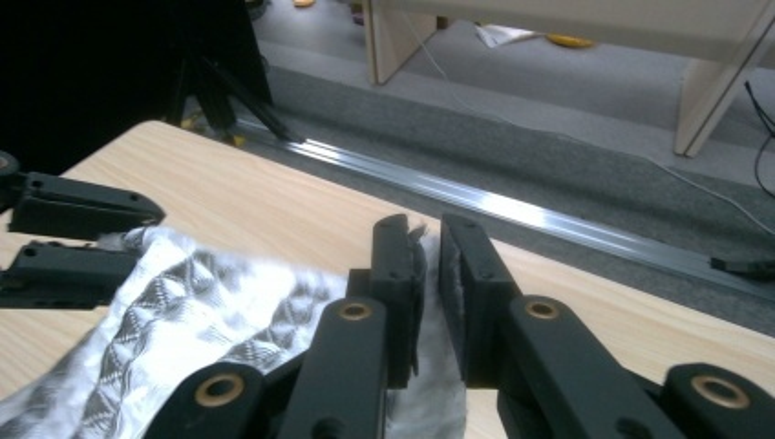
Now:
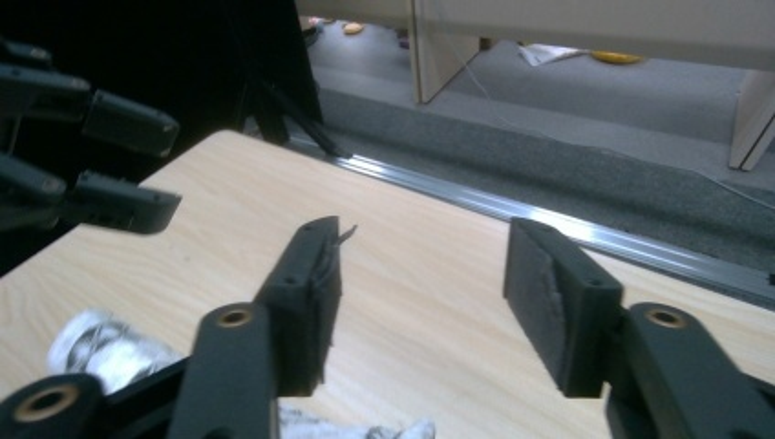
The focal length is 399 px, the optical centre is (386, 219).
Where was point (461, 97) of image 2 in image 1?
[418, 79]
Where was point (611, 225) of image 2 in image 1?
[568, 212]
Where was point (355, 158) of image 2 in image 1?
[309, 143]
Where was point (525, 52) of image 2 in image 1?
[482, 32]
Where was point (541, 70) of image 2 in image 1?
[499, 52]
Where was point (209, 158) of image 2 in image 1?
[132, 154]
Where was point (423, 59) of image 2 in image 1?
[378, 37]
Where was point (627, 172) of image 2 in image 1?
[582, 158]
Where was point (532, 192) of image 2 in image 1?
[491, 179]
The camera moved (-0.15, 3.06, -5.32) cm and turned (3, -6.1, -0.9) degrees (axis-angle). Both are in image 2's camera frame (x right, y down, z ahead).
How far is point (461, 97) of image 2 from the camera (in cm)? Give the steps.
Match in image 1: (418, 79)
Lens distortion: small
With the camera's turn undone = (418, 79) rotated by (-3, 6.1, 0.9) degrees = (462, 101)
Disparity in y = 101 - 97 = 4 px, too small to triangulate
Depth ~ 176.6 cm
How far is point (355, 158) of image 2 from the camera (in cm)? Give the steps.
Match in image 1: (309, 143)
Lens distortion: small
With the camera's turn undone = (309, 143) rotated by (-3, 6.1, 0.9) degrees = (354, 165)
Disparity in y = 165 - 158 = 7 px, too small to triangulate
Depth ~ 152.9 cm
